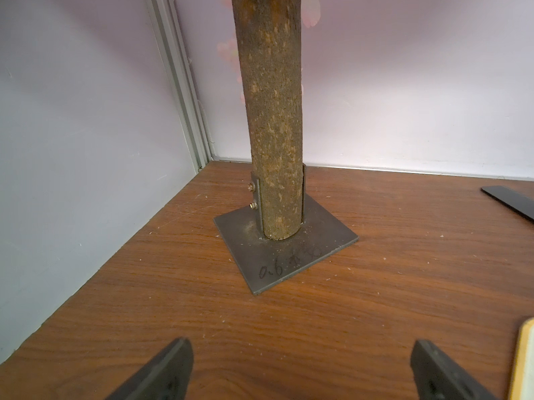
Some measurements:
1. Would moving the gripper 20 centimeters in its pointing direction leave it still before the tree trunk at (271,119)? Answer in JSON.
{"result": false}
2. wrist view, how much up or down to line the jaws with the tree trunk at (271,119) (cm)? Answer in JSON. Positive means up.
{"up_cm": 6.5}
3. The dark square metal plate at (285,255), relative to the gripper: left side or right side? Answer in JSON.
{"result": "left"}
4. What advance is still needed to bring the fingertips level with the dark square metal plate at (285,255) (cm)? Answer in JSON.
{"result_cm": 14.1}
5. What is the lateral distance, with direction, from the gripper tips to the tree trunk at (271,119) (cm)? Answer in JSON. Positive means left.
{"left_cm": 2.5}
